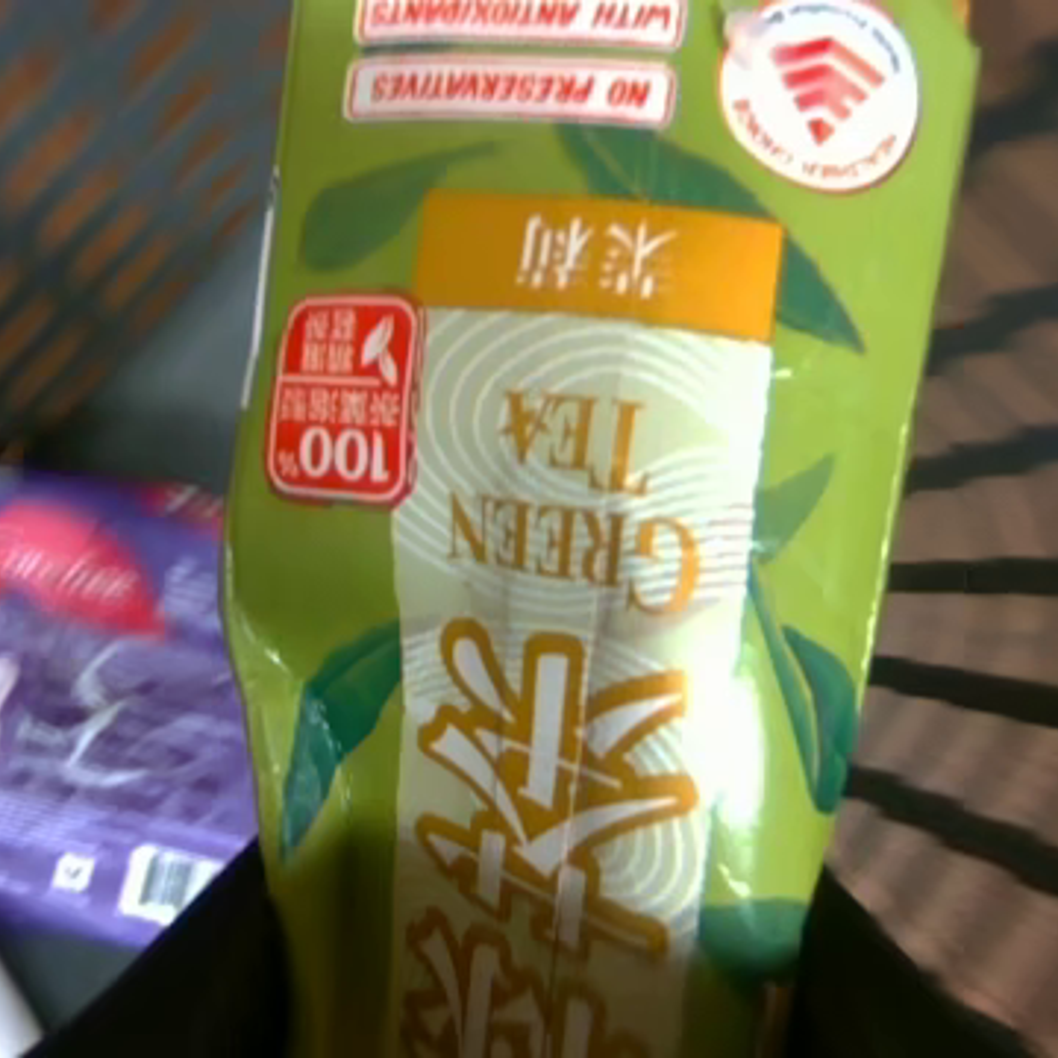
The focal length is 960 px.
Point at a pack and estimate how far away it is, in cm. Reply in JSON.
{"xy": [60, 730], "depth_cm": 25.6}
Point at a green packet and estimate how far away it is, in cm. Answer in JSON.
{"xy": [615, 201], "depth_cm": 6.5}
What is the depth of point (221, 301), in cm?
31.5
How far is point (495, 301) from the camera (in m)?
0.065
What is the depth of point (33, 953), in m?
0.266
